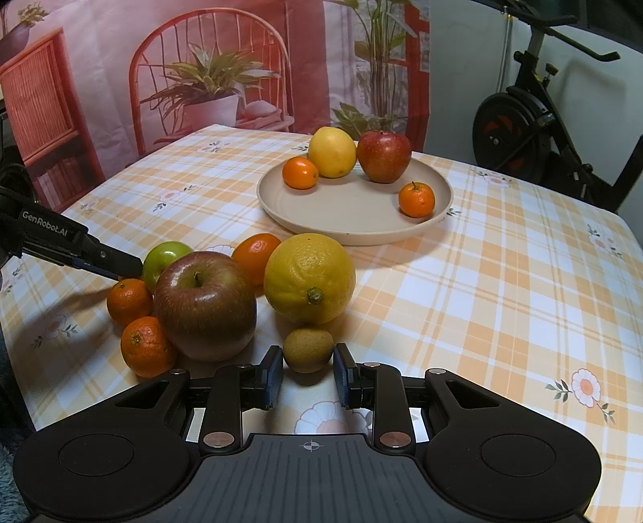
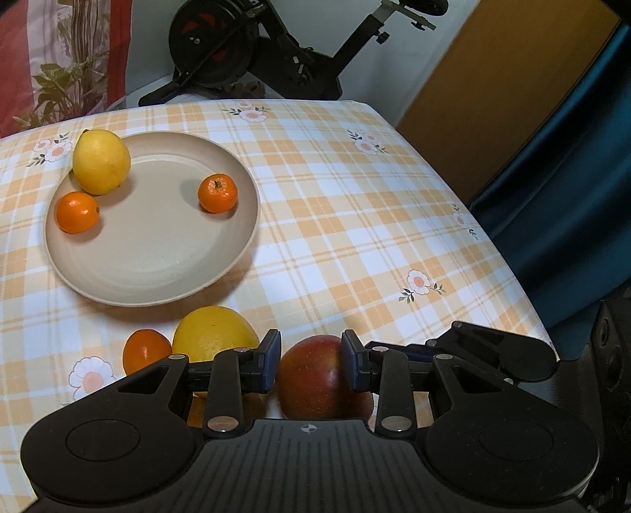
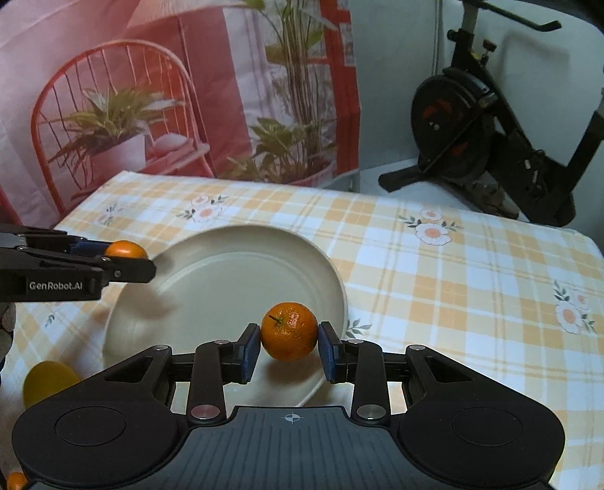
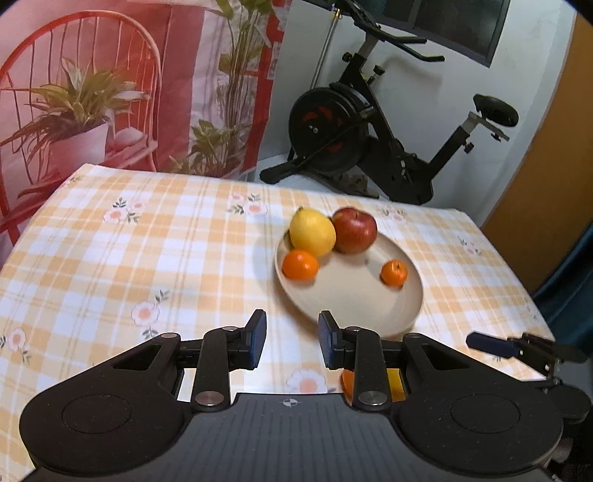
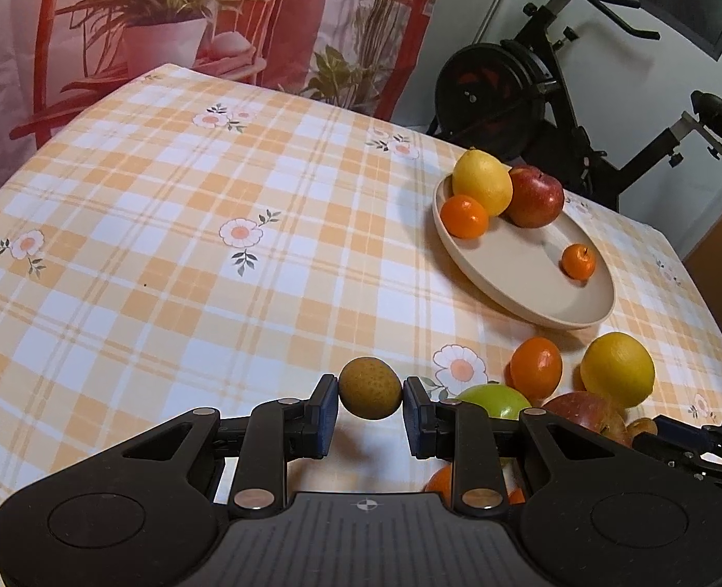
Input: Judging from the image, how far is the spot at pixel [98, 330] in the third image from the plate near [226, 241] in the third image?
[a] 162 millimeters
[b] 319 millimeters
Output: [a] 162 millimeters
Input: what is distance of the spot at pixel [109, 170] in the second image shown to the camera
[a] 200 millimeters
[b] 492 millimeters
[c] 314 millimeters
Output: [a] 200 millimeters
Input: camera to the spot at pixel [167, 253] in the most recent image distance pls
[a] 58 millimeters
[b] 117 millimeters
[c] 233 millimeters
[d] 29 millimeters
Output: [c] 233 millimeters
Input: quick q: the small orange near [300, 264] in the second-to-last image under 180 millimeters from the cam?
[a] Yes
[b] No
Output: [b] No
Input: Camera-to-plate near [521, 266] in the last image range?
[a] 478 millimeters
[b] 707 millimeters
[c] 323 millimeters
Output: [c] 323 millimeters
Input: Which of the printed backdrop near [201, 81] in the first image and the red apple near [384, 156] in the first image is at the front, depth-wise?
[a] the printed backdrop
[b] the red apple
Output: [b] the red apple
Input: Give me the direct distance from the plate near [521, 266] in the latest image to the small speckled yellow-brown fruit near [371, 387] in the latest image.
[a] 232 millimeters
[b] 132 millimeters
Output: [a] 232 millimeters
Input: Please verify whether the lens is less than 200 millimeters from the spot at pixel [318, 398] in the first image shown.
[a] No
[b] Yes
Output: [b] Yes
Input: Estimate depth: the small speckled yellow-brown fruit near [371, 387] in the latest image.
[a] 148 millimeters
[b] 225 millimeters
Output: [a] 148 millimeters
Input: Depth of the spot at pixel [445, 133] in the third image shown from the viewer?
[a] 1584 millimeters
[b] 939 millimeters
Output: [b] 939 millimeters
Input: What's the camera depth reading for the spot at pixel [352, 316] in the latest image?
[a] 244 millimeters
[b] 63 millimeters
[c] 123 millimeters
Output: [a] 244 millimeters
